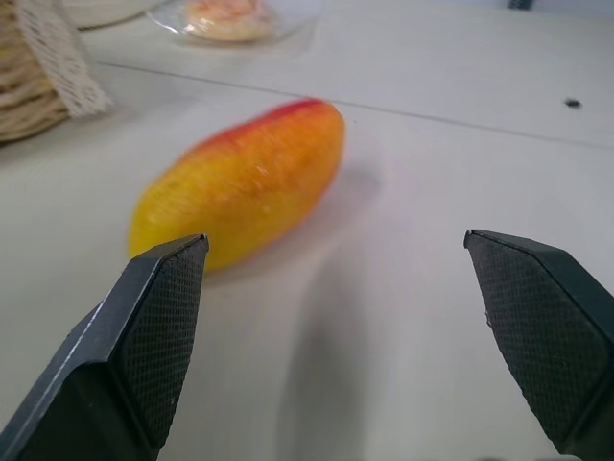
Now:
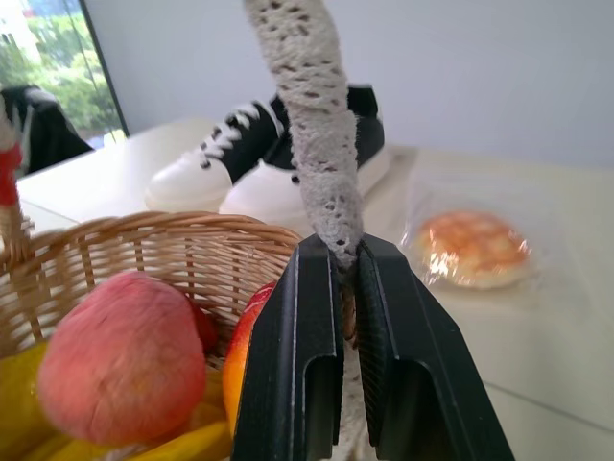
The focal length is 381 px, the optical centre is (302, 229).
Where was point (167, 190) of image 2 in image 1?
out of view
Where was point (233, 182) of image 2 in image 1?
out of view
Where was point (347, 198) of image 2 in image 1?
out of view
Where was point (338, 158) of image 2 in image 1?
out of view
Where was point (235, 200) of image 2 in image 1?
out of view
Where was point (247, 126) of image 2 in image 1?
out of view
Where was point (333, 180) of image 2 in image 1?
out of view
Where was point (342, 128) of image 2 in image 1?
out of view
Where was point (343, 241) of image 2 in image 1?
out of view
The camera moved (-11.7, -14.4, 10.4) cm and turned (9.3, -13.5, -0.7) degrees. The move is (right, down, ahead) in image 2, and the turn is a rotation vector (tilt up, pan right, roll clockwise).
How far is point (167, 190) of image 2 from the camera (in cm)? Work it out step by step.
In image 1: out of view, so can't triangulate
Estimated depth ≈ 39.8 cm
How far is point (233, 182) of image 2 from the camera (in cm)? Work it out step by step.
In image 1: out of view, so can't triangulate
Estimated depth ≈ 42.0 cm
